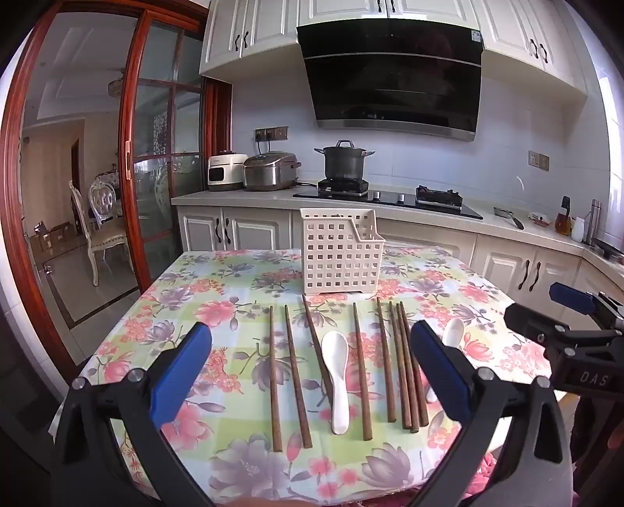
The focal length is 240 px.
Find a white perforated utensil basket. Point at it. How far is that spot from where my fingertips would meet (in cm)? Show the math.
Where the fingertips would meet: pixel (310, 319), depth ≈ 13.1 cm
White perforated utensil basket: pixel (343, 245), depth ≈ 41.1 cm
Ahead = object depth - fingertip depth = 41.1 - 13.1 = 28.0 cm
Right of the fingertips ≈ 5.6 cm
Down from the fingertips ≈ -5.4 cm
Distance = √(ahead² + right² + down²) = √(28.0² + 5.6² + (-5.4)²) = 29.1 cm
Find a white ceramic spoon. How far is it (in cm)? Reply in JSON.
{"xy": [453, 331], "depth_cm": 31.0}
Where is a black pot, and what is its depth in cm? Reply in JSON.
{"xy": [343, 161], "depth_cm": 103.6}
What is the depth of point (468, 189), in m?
1.15
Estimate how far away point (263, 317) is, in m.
0.38
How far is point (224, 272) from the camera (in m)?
0.53
